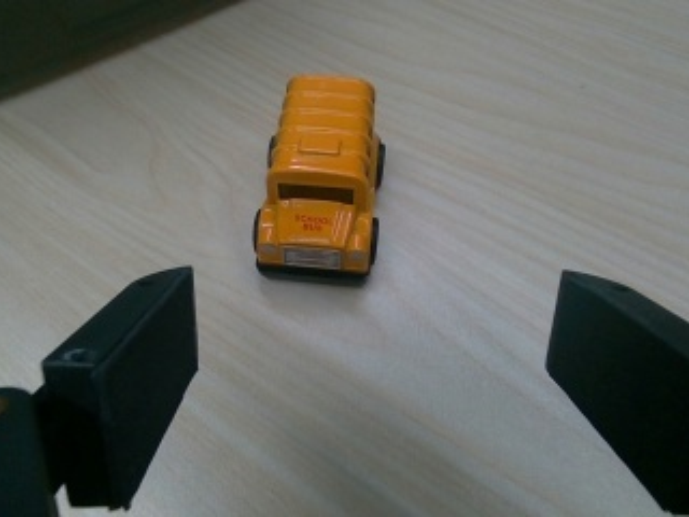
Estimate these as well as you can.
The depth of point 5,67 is 0.194 metres.
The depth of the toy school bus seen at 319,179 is 0.139 metres.
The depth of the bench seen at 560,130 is 0.197 metres.
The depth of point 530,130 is 0.196 metres.
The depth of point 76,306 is 0.151 metres.
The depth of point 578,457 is 0.133 metres.
